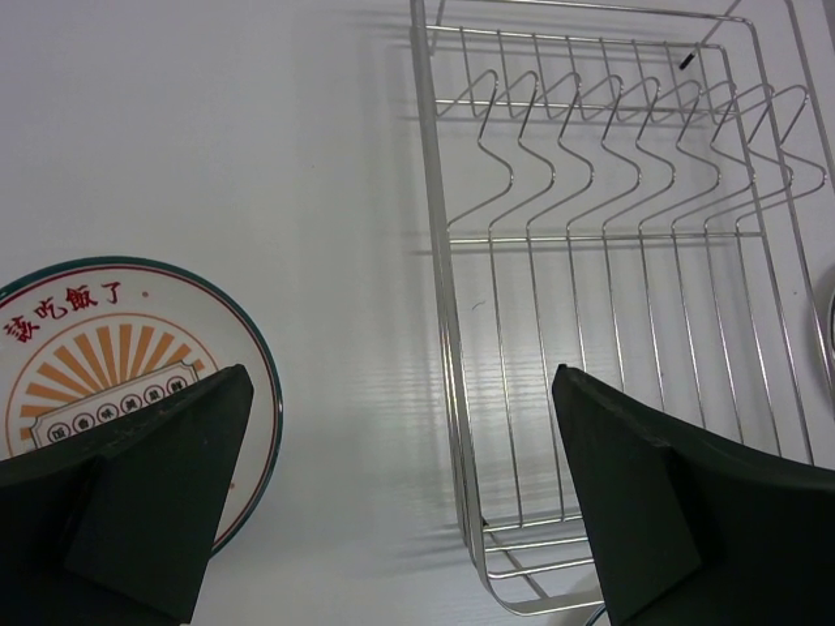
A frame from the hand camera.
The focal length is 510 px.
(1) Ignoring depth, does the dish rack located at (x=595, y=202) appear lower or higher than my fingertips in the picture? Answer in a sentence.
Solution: The dish rack located at (x=595, y=202) is higher in the picture.
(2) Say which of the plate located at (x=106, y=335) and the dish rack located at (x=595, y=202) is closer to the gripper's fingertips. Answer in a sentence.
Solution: Go with the plate.
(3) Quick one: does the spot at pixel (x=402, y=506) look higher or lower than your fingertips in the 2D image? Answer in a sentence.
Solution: In the 2D image, the spot at pixel (x=402, y=506) appears lower than the fingertips.
